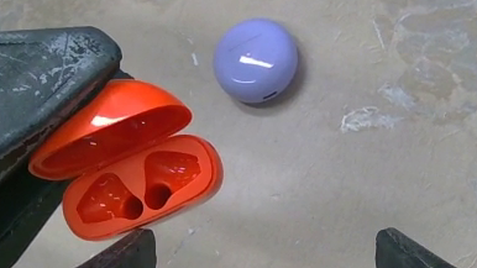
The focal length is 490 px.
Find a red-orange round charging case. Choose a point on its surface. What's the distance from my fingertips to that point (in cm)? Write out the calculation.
Where the fingertips would meet: at (265, 239), depth ≈ 15.0 cm
Red-orange round charging case: at (135, 172), depth ≈ 14.0 cm
Forward = object depth - fingertip depth = 14.0 - 15.0 = -1.0 cm
Right of the fingertips ≈ -3.7 cm
Down from the fingertips ≈ -2.0 cm
Straight-line distance = sqrt(forward^2 + right^2 + down^2) = sqrt((-1.0)^2 + (-3.7)^2 + (-2.0)^2) = 4.3 cm
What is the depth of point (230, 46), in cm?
28.0
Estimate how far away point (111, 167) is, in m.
0.141
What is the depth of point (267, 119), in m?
0.285
